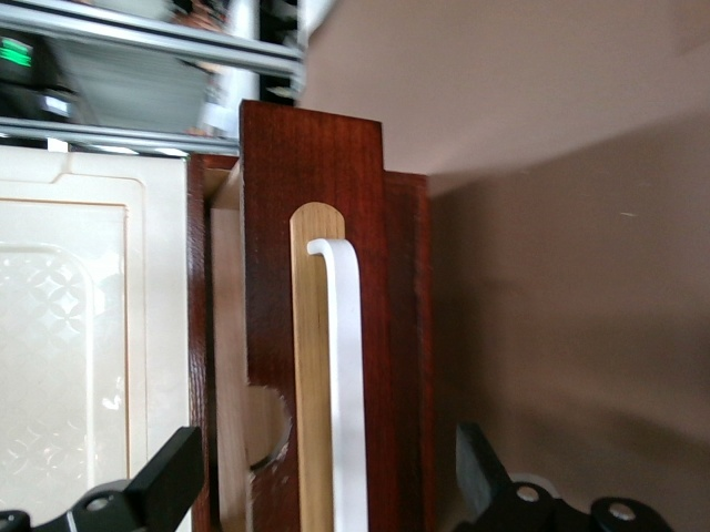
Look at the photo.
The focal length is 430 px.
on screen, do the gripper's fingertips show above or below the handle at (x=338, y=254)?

Below.

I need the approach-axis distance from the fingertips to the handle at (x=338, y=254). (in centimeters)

4.2 centimeters.

